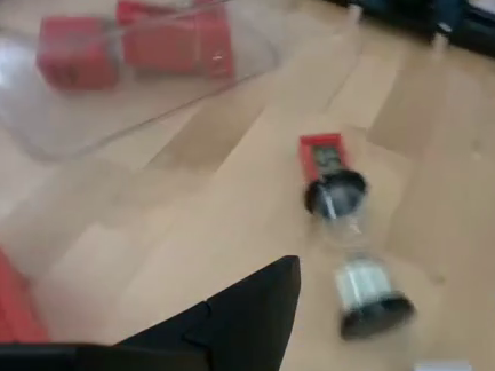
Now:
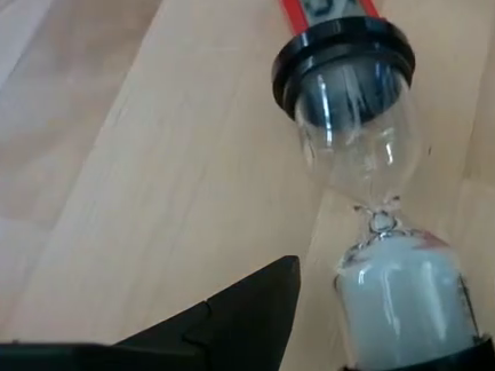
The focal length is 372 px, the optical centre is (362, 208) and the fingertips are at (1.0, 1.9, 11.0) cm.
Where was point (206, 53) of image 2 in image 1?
[257, 173]
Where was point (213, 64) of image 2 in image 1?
[260, 179]
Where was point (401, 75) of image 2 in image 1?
[363, 194]
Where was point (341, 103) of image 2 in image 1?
[338, 203]
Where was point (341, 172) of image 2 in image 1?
[337, 233]
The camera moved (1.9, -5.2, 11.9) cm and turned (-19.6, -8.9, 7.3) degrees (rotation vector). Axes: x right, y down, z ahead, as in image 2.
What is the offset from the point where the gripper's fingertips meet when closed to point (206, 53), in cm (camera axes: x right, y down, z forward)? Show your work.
Match in image 1: (257, 173)
Lens distortion: small
With the camera's turn undone = (257, 173) rotated by (19.6, 8.9, -7.3) degrees = (299, 50)
Shift in x = 299 − 206 = 93 px
Pixels from centre = 299 − 362 = -63 px
Depth = (focal length × move right − pixels from centre × move ahead) ÷ shift = (372 × 1.9 − (-63) × 11.9) ÷ 93 = (706.8 − (-749.7)) ÷ 93 = 1456.5 ÷ 93 = 15.7 cm
Right of the camera = (x − centre x) × depth ÷ focal length = (206 − 362) × 15.7 ÷ 372 = -6.6 cm
Down from the camera = (y − centre y) × depth ÷ focal length = (53 − 208) × 15.7 ÷ 372 = -6.5 cm
Offset = (right, down, depth) − fingertips = (-6.6, -6.5, 15.7) − (1.0, 1.9, 11.0) = (-7.6, -8.4, 4.7) cm
Would closing now pinch that exact spot? no
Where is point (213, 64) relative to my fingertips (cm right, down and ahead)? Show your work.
Match in image 1: (260, 179)
Lens distortion: small
With the camera's turn undone = (260, 179) rotated by (19.6, 8.9, -7.3) degrees = (303, 56)
Shift in x = 303 − 213 = 90 px
Pixels from centre = 303 − 362 = -59 px
Depth = (focal length × move right − pixels from centre × move ahead) ÷ shift = (372 × 1.9 − (-59) × 11.9) ÷ 90 = (706.8 − (-702.1)) ÷ 90 = 1408.9 ÷ 90 = 15.7 cm
Right of the camera = (x − centre x) × depth ÷ focal length = (213 − 362) × 15.7 ÷ 372 = -6.3 cm
Down from the camera = (y − centre y) × depth ÷ focal length = (64 − 208) × 15.7 ÷ 372 = -6.1 cm
Offset = (right, down, depth) − fingertips = (-6.3, -6.1, 15.7) − (1.0, 1.9, 11.0) = (-7.3, -8.0, 4.7) cm
Would closing now pinch that exact spot? no
